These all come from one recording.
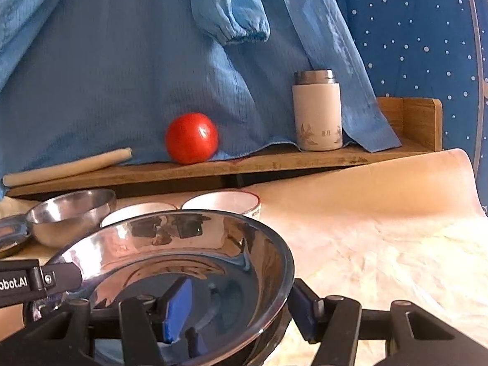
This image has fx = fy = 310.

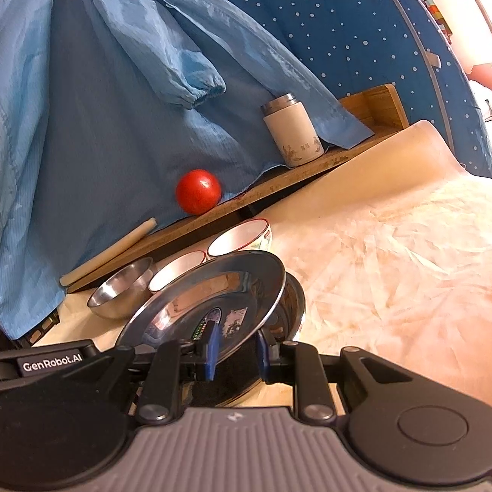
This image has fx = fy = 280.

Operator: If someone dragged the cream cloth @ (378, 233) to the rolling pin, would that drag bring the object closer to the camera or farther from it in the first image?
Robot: farther
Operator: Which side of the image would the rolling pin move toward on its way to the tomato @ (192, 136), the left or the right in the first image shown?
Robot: right
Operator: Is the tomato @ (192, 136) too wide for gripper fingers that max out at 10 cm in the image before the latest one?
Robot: no
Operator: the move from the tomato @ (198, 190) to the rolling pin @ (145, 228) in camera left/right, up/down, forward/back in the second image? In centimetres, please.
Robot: left by 10.7 cm, down by 4.5 cm, forward by 8.1 cm
